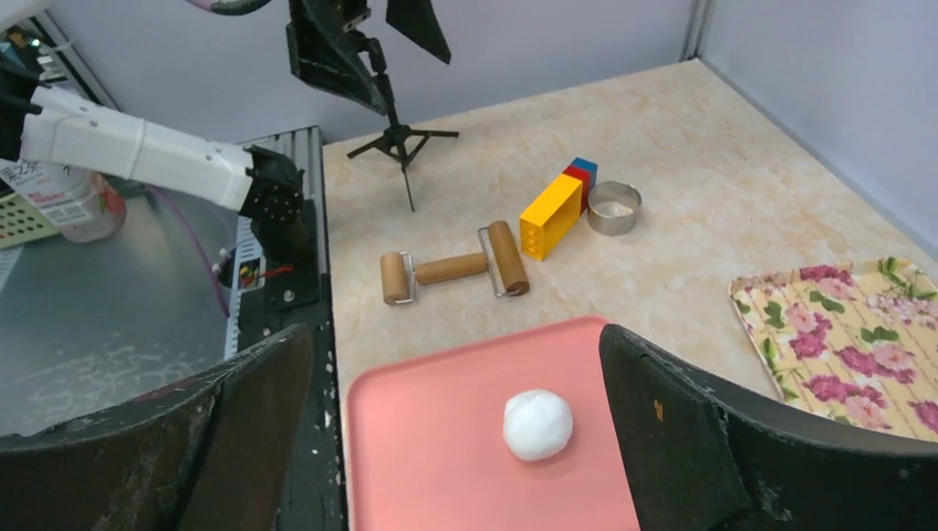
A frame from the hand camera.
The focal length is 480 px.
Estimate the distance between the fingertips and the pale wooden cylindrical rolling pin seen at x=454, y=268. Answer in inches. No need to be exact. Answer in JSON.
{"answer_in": 18}
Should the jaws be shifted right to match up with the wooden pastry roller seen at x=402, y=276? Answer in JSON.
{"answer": false}
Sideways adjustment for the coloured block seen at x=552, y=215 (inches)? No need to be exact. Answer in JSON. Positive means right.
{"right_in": 4}
